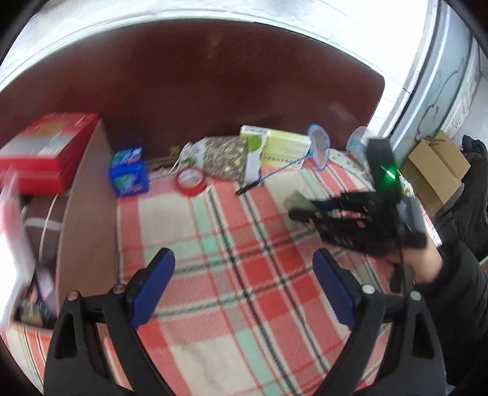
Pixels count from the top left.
**Question:** Is the red tape roll wider than a width of 8 cm?
**Answer:** no

**Question:** So if the red tape roll at [190, 179] were to go to where the blue pack at [129, 178] is, what's that move in the camera's left/right, up/down and forward/back? Round it.
**Answer:** 8 cm to the left / 0 cm up / 4 cm back

